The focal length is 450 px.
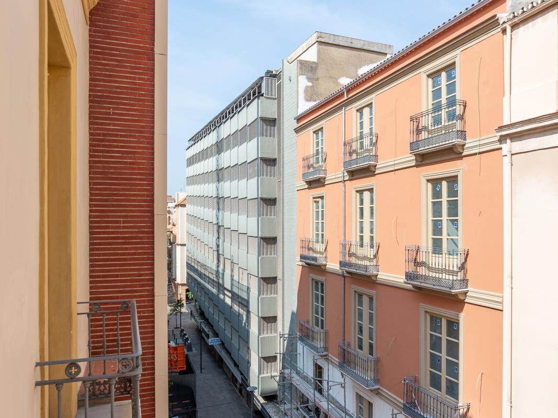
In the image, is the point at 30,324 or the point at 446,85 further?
the point at 446,85

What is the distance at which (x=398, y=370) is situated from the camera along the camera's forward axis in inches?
500

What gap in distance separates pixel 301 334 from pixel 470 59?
1352cm

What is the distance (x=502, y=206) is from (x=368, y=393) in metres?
8.01

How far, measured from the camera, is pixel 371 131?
14.8m

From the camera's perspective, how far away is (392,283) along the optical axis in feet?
43.2

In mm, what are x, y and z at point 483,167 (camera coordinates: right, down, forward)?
(4539, -915, 9948)

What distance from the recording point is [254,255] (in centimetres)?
2538

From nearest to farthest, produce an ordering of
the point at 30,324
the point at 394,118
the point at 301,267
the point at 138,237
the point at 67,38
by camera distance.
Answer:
the point at 30,324, the point at 67,38, the point at 138,237, the point at 394,118, the point at 301,267

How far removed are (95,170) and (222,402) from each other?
23.2 m

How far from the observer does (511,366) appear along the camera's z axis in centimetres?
900

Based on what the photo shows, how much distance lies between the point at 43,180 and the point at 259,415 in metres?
24.2

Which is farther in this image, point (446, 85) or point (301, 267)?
point (301, 267)

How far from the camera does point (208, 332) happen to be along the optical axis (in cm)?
3836

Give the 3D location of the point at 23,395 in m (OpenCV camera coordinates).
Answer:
(-1.42, 1.04, 2.54)

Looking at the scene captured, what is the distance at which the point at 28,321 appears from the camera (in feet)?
9.10

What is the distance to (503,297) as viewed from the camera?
9.27 m

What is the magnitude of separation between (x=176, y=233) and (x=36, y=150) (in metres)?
56.7

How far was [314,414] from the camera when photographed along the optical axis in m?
18.2

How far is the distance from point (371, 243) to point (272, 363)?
12.5 m

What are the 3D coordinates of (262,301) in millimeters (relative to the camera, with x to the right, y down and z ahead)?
(-868, 4938, 24158)

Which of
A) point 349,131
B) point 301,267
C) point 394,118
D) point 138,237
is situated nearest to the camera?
point 138,237

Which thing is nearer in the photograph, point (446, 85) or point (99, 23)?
point (99, 23)
